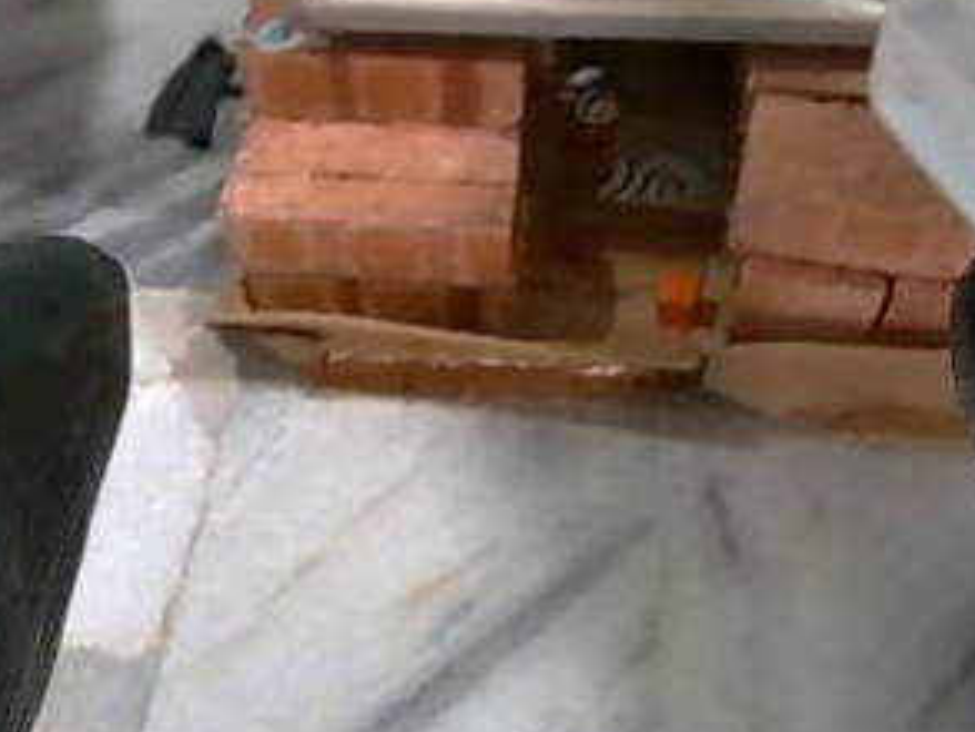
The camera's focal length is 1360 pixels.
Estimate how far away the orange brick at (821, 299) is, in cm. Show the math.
Real span ~ 9.4 cm
Opposite edges: (737, 299), (886, 299)
Span in the image = 886 - 737 = 149 px
Distance = focal length * real span / span in the image = 1360 * 9.4 / 149 = 85.8 cm
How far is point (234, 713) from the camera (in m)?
0.830
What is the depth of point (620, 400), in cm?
95.4
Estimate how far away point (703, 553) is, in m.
0.879
